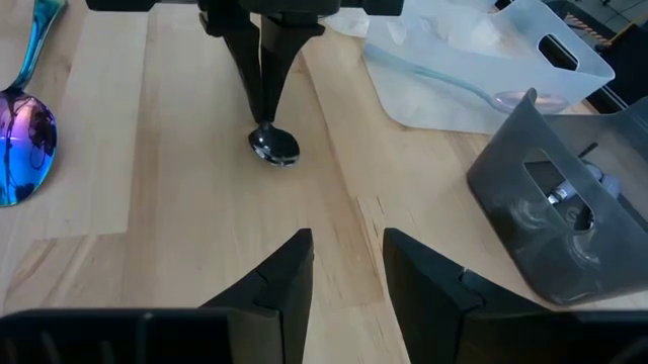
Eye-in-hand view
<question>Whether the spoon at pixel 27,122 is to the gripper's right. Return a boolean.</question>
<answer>false</answer>
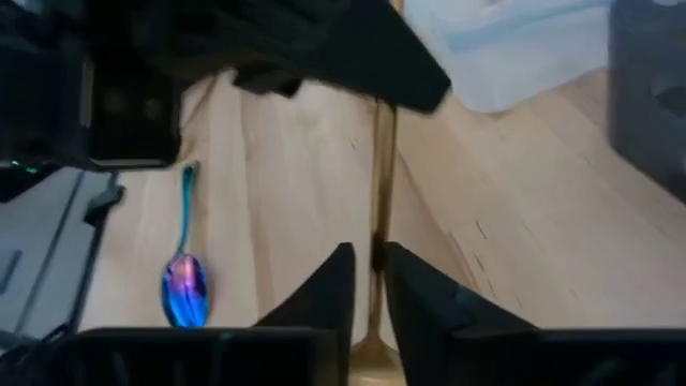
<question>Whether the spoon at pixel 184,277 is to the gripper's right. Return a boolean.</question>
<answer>false</answer>
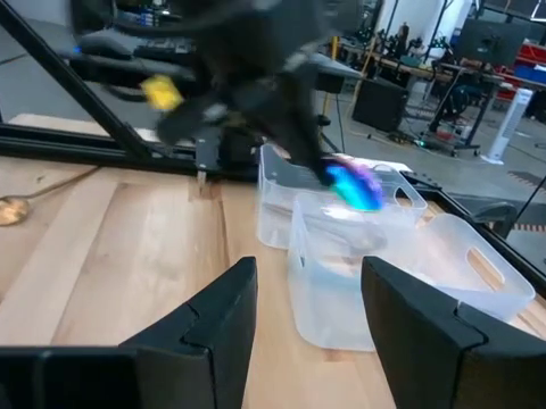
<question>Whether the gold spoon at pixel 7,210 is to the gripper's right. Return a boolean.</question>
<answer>false</answer>
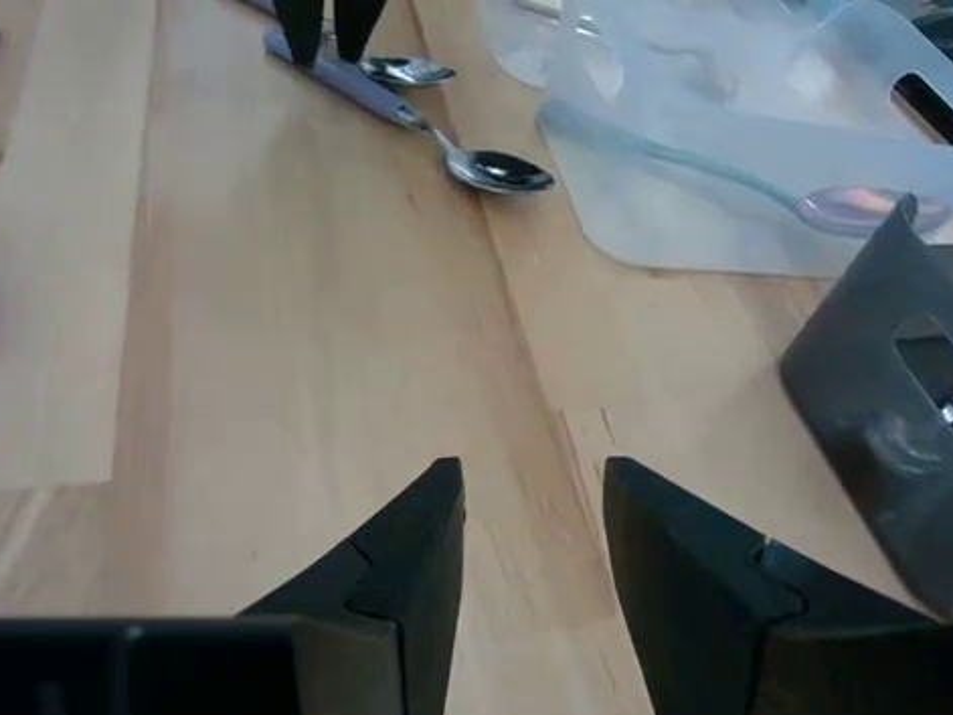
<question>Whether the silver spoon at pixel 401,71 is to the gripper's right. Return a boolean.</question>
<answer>false</answer>
